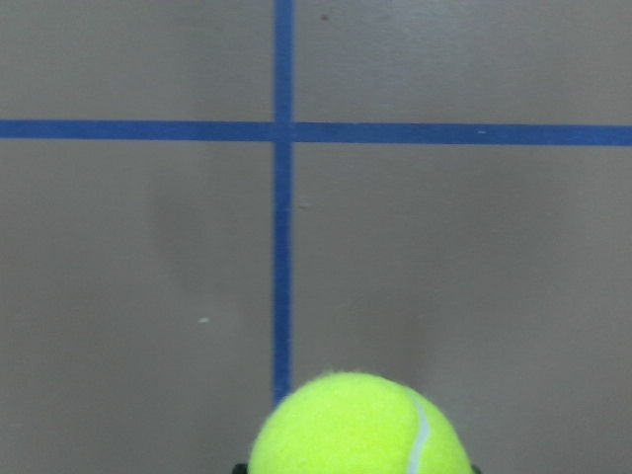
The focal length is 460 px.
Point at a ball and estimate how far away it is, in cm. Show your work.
Pixel: (348, 422)
Endpoints: (265, 423), (449, 423)
Apparent size = 449 - 265 = 184 px
Physical size ≈ 5.3 cm
Depth = focal length * physical size / apparent size = 460 * 5.3 / 184 = 13.2 cm
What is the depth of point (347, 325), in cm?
26.3
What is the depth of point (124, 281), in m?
0.276
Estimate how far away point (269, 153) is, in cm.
26.1
